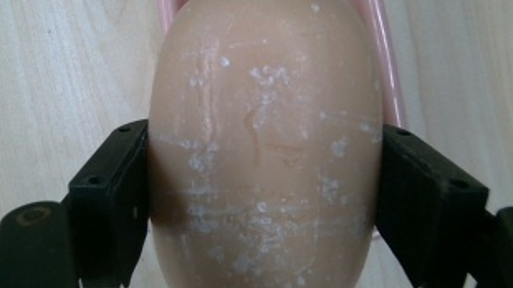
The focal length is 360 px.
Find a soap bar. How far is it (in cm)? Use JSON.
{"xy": [265, 123], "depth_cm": 7.0}
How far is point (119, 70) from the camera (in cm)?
17.0
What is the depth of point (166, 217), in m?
0.079
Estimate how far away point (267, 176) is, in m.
0.070
